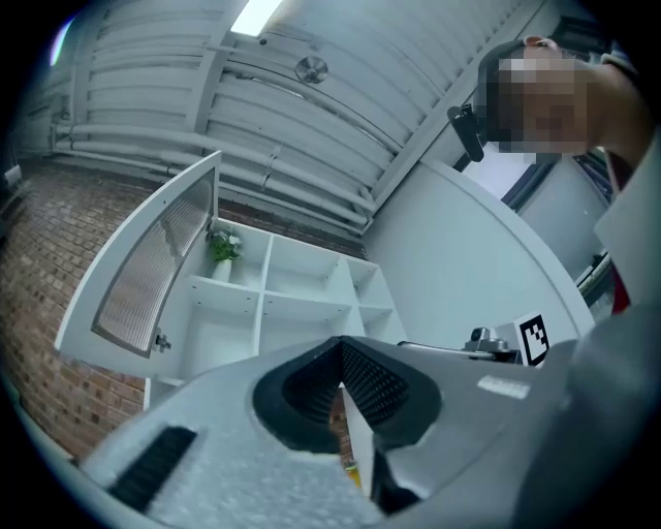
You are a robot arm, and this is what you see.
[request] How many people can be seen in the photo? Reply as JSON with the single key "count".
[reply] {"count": 1}
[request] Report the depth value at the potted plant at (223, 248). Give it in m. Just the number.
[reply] 0.607
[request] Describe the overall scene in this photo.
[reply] A wide-angle view from a gripper looks towards a white cabinet with open compartments and a ribbed-panel door standing open, with a plant in a white vase inside. Behind it are brick surfaces and a white ceiling with pipes and a bright light. A person with a blurred face leans in at the upper right, near a white panel and a black-and-white square marker.
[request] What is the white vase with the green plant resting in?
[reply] It is resting in an upper compartment of the white cabinet.
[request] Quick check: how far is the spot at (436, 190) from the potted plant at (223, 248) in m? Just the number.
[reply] 1.475
